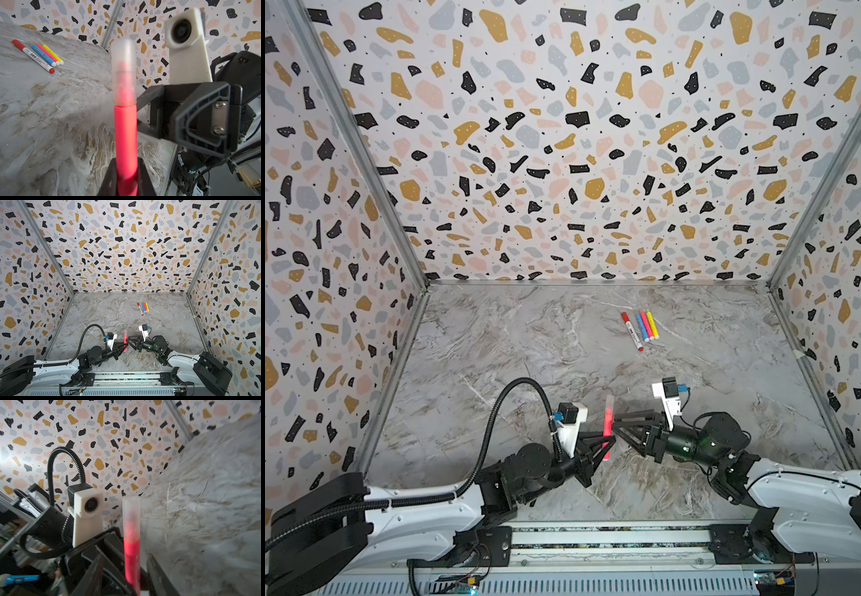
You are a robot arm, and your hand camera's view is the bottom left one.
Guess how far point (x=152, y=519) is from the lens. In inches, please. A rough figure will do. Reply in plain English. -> Point (x=152, y=519) has a depth from the camera of 17in.
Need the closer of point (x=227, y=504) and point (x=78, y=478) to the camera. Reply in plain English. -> Of point (x=227, y=504) and point (x=78, y=478), the camera is closer to point (x=227, y=504).
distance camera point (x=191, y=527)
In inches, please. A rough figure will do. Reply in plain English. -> The depth of point (x=191, y=527) is 12in.
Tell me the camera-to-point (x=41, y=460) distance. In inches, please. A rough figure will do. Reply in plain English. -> Point (x=41, y=460) has a depth from the camera of 23in.
